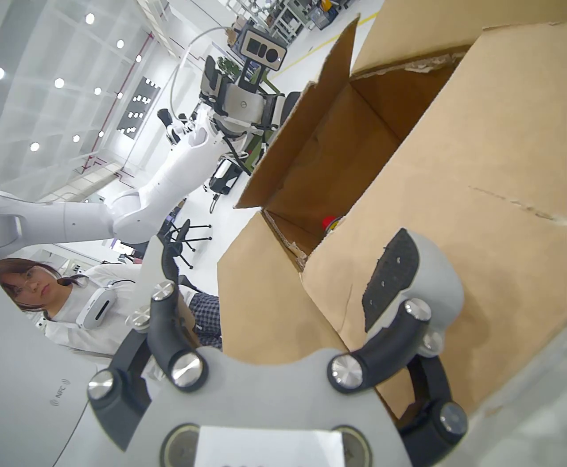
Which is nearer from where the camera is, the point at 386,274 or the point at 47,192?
the point at 386,274

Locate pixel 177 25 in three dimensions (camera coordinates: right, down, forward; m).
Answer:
(-2.470, -4.987, 4.919)

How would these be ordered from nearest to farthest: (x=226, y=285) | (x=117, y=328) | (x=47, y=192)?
(x=226, y=285) → (x=117, y=328) → (x=47, y=192)

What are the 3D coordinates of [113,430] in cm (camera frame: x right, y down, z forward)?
(-4.4, 5.6, 5.1)

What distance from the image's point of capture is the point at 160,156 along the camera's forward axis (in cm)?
565.8

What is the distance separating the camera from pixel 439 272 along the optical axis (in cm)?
7.3

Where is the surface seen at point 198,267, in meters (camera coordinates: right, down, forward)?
(-1.085, 0.599, 2.926)

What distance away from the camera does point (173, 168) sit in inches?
17.22

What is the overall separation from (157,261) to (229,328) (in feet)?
0.574

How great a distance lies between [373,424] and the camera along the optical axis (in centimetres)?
4.7

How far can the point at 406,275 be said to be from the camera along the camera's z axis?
0.248 ft

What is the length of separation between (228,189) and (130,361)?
3.570m

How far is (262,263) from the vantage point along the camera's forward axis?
0.254 metres

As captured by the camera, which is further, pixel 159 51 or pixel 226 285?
pixel 159 51

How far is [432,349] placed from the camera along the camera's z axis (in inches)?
2.66

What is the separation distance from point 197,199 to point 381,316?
4.732 meters

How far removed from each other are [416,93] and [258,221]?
26.3cm

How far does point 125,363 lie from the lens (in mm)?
68

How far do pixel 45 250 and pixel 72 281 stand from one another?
5.632m

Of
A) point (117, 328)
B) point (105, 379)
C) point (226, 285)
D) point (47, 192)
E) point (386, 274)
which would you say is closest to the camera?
point (105, 379)

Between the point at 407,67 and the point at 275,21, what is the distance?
5.730m

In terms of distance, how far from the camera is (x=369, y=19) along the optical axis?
2.264 meters

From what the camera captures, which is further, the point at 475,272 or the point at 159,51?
the point at 159,51
